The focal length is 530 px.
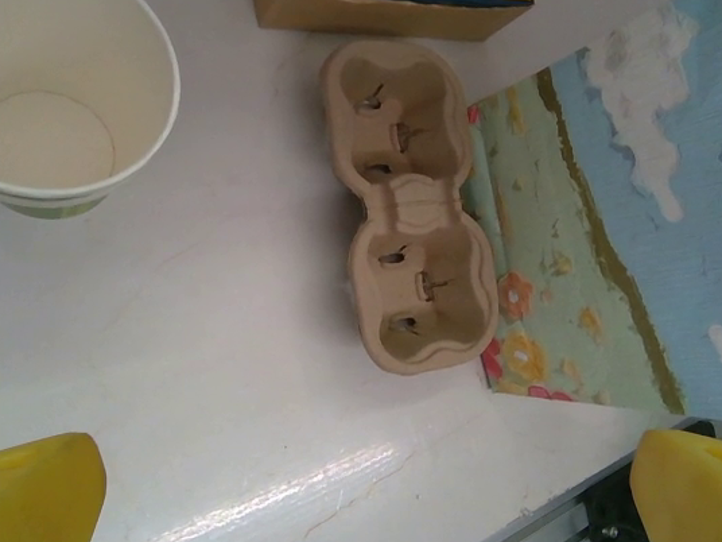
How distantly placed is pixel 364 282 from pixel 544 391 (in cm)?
14.5

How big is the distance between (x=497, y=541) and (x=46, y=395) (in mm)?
334

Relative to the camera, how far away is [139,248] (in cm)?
30.1

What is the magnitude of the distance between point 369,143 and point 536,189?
0.121 metres

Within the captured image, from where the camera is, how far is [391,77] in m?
0.353

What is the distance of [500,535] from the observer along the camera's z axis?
41.2 centimetres

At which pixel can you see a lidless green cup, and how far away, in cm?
[50, 74], 24.8 cm

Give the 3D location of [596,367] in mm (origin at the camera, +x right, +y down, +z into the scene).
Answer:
(138, 56, 311)

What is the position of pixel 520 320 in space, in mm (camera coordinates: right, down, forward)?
(105, 32, 349)

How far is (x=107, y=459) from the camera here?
285mm

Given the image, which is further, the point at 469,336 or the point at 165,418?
the point at 469,336

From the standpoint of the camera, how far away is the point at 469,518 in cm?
39.8

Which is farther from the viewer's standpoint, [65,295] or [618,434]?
[618,434]

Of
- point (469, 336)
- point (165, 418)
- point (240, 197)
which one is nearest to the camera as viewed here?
point (165, 418)

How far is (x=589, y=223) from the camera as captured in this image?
29.2cm

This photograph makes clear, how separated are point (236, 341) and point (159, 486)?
3.54 inches

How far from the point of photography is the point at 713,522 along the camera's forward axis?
0.245 ft

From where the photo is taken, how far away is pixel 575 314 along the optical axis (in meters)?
0.312
